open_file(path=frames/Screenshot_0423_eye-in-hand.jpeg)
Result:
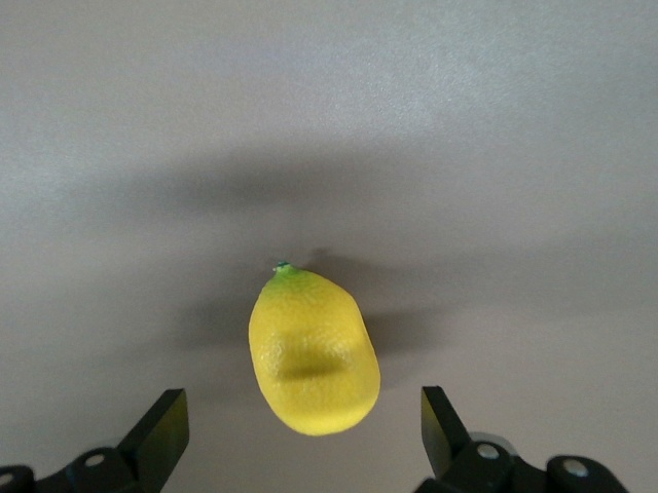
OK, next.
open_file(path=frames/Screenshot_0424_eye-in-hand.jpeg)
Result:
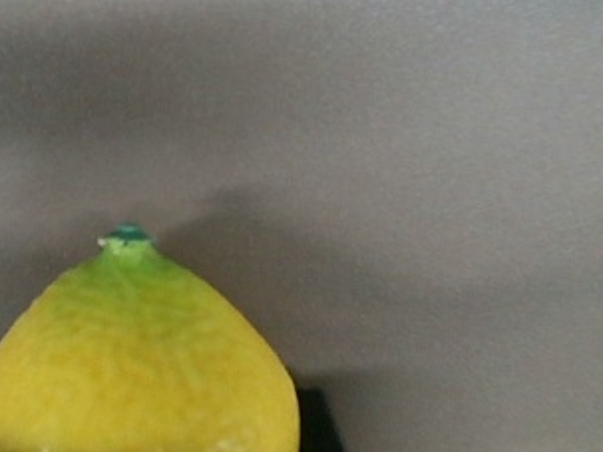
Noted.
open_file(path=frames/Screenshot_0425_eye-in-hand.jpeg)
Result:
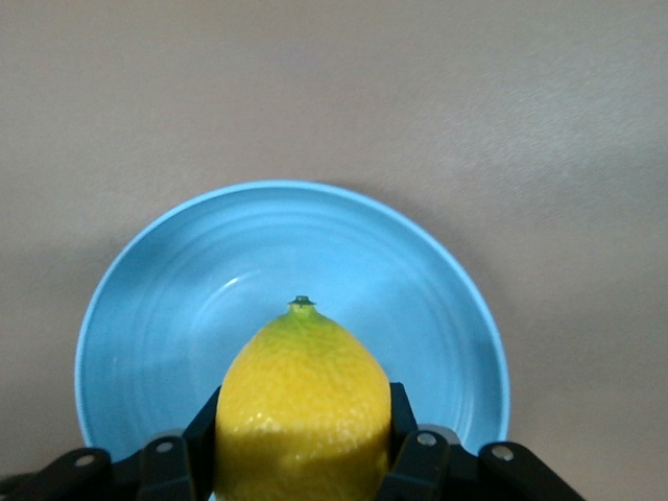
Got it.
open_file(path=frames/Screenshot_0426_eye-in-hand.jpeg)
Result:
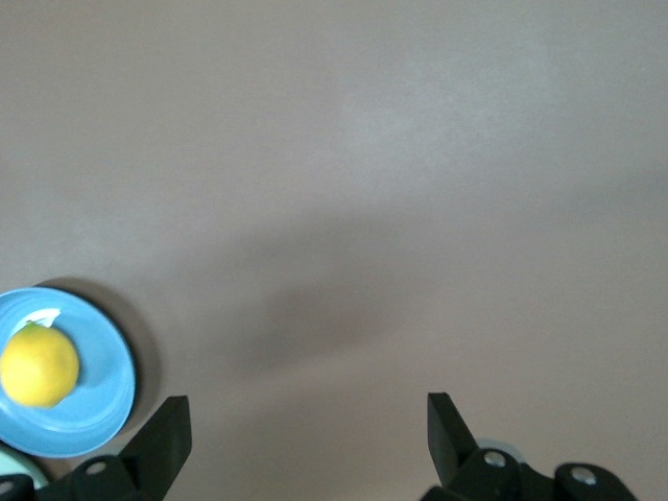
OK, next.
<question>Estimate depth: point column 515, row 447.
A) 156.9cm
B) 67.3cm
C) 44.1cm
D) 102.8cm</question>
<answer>C</answer>
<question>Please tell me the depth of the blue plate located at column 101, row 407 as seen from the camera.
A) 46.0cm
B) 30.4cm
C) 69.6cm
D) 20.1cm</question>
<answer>A</answer>
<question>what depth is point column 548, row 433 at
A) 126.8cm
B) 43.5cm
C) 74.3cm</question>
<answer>B</answer>
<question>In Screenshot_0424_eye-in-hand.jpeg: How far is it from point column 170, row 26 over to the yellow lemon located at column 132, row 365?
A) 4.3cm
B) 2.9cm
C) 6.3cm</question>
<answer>C</answer>
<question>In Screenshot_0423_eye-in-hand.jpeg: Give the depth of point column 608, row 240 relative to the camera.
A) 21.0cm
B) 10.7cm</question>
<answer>A</answer>
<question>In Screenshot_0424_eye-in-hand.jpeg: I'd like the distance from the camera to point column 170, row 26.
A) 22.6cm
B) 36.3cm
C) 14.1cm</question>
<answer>C</answer>
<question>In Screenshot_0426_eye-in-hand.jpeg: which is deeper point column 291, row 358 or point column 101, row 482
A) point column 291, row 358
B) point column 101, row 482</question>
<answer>A</answer>
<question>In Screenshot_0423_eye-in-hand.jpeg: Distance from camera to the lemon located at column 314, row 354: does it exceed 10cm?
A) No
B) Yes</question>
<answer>B</answer>
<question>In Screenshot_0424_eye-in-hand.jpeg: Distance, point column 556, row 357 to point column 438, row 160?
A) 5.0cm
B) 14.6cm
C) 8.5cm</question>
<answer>A</answer>
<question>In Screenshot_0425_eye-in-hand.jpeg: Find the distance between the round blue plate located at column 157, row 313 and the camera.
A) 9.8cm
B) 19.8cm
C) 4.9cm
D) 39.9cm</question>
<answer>B</answer>
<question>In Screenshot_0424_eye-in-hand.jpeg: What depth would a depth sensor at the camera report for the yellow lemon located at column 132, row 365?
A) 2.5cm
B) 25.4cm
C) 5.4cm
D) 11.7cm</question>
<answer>D</answer>
